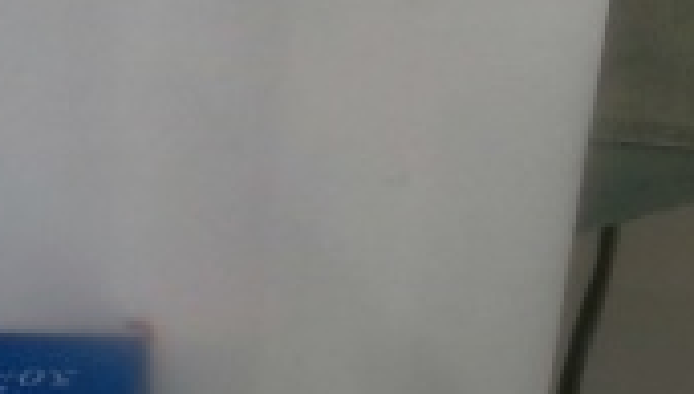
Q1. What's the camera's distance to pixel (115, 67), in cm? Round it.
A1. Seen from the camera, pixel (115, 67) lies at a depth of 27 centimeters.

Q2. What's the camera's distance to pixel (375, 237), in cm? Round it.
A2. The distance between the lens and pixel (375, 237) is 30 centimeters.

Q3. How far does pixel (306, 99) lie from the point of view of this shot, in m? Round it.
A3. The estimated depth of pixel (306, 99) from the camera is 0.28 meters.

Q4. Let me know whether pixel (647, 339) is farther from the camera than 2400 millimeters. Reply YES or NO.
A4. NO.

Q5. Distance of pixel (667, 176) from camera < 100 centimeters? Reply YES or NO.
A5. YES.

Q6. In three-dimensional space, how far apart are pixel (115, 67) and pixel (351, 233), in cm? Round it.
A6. Pixel (115, 67) and pixel (351, 233) are 9 centimeters apart.

